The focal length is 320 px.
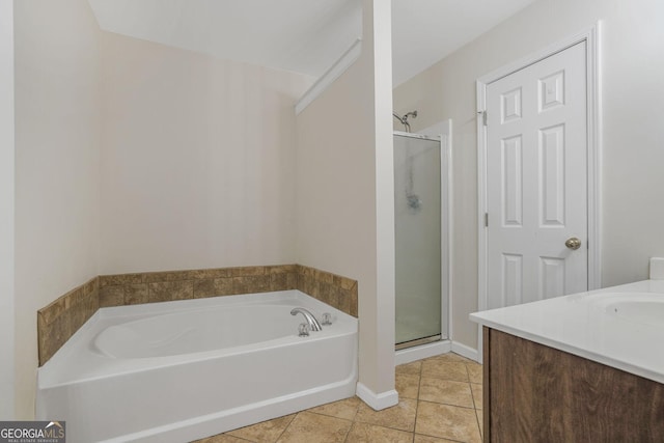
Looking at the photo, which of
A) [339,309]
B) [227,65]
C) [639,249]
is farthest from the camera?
[227,65]

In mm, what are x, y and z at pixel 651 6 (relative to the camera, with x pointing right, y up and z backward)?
(1491, 1004, -1479)

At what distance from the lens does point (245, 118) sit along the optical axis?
2.69m

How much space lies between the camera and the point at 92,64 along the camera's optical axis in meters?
2.05

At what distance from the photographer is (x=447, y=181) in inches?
101

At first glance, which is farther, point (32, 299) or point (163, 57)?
point (163, 57)

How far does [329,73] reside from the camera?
7.29ft

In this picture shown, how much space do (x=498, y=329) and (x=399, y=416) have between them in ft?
3.74

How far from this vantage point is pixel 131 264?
2.32 metres

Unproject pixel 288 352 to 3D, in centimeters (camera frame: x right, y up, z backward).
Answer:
(-24, -72, -174)

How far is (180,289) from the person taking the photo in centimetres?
244

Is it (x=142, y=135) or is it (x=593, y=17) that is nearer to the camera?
(x=593, y=17)

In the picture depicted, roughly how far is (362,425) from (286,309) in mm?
1127

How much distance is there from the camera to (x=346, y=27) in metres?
2.20

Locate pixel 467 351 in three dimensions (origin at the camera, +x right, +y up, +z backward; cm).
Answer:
(103, -99, -241)

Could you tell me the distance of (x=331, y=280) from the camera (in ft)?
7.34

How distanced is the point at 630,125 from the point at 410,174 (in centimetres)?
127

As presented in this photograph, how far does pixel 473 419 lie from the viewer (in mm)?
1634

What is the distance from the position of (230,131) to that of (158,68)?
67 cm

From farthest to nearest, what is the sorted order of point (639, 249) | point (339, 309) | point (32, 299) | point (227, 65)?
1. point (227, 65)
2. point (339, 309)
3. point (639, 249)
4. point (32, 299)

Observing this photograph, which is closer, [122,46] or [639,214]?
[639,214]

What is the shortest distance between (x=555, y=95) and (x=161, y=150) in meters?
2.67

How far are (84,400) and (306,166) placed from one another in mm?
2000
